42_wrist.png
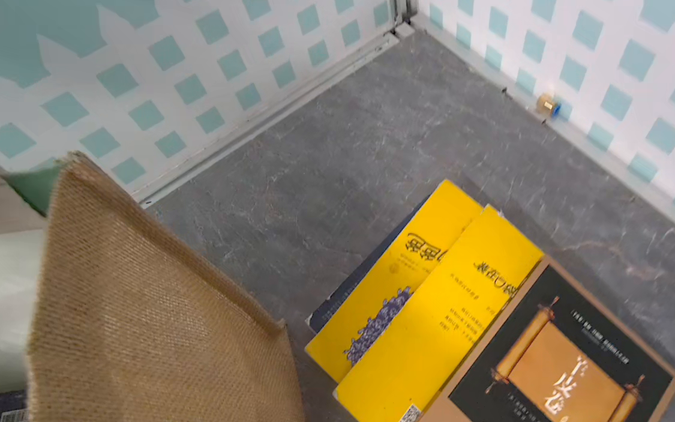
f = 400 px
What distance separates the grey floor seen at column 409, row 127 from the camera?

0.504 meters.

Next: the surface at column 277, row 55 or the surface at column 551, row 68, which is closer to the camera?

The surface at column 551, row 68.

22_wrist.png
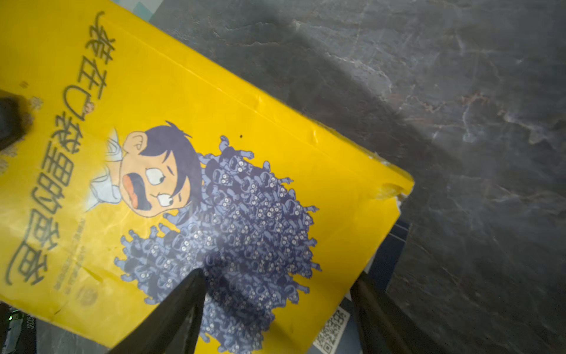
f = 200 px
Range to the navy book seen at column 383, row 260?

0.105 meters.

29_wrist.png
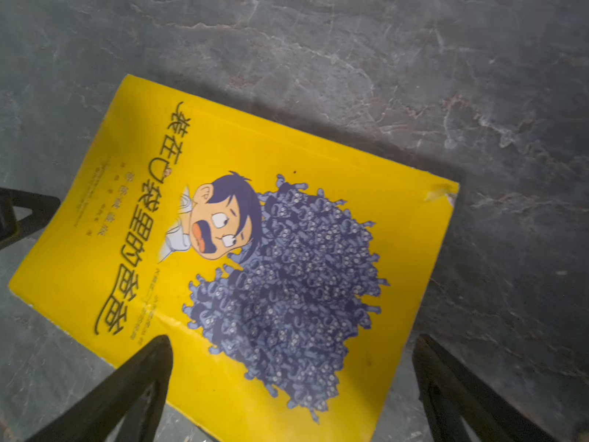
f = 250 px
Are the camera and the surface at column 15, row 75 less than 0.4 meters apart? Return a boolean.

True

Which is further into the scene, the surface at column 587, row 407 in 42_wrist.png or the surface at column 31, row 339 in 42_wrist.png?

The surface at column 587, row 407 in 42_wrist.png.

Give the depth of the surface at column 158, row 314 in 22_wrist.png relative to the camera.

0.072 meters.

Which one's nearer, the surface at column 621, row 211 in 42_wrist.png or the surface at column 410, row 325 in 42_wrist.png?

The surface at column 410, row 325 in 42_wrist.png.

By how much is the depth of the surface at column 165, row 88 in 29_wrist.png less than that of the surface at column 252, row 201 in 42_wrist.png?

0.346 meters.

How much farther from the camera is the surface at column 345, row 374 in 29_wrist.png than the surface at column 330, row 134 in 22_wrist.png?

0.030 meters.

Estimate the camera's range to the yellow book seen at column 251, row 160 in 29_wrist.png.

0.132 meters.

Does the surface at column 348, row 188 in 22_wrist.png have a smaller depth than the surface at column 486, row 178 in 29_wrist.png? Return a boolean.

True

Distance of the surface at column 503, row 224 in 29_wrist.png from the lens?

0.122 meters.

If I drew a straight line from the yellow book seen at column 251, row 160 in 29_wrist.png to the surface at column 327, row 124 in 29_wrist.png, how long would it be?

0.050 meters.

